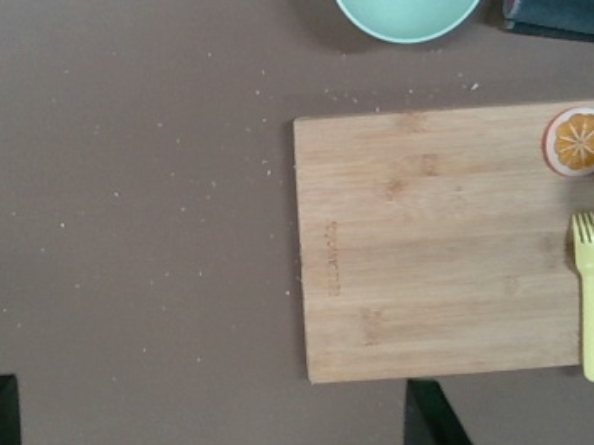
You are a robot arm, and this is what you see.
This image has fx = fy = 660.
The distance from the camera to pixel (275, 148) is 0.547 m.
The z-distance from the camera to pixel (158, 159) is 0.544 m.
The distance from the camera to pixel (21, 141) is 0.533 m.
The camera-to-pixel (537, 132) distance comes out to 0.540 m.
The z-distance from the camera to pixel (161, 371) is 0.605 m.
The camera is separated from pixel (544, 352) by 0.603 m.
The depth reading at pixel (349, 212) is 0.553 m.
